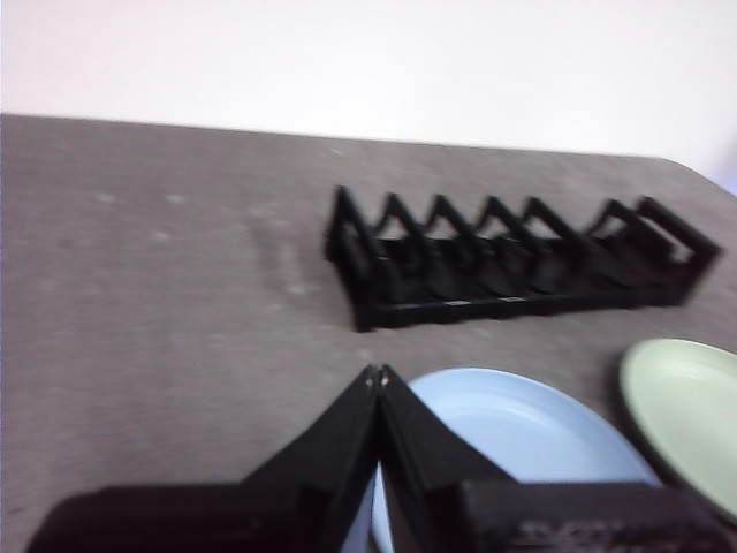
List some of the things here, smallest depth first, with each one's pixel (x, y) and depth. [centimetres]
light green plate: [681, 395]; 46.2 cm
black dish rack: [397, 271]; 48.3 cm

